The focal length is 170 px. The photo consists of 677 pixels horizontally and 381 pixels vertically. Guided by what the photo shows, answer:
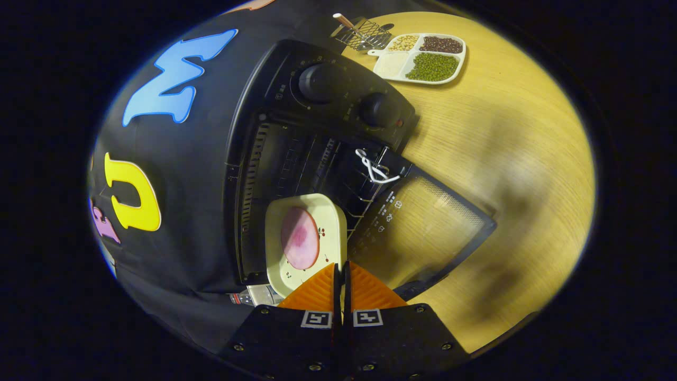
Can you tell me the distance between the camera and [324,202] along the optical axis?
0.497 feet

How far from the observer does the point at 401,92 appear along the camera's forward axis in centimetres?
19.2

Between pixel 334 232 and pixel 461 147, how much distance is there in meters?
0.16

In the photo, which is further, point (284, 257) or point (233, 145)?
point (284, 257)

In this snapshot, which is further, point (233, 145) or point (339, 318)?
point (233, 145)

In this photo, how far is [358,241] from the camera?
0.22 metres

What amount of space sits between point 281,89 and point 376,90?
0.08 m

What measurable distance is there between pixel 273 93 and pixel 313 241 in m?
0.15

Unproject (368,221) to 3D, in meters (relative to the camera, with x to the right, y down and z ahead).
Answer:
(0.035, 0.038, 0.202)

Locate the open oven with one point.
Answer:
[296,159]

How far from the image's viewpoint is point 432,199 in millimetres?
136

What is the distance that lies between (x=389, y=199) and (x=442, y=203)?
0.200ft

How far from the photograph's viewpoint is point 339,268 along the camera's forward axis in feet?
0.42

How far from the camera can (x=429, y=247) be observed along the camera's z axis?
0.13m

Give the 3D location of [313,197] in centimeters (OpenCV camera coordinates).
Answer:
(-2.4, 0.4, 15.5)

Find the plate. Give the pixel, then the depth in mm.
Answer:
[330,227], 148 mm

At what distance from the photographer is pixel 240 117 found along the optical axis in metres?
0.09

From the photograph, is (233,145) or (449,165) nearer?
(233,145)

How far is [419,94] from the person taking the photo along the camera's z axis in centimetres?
17.0
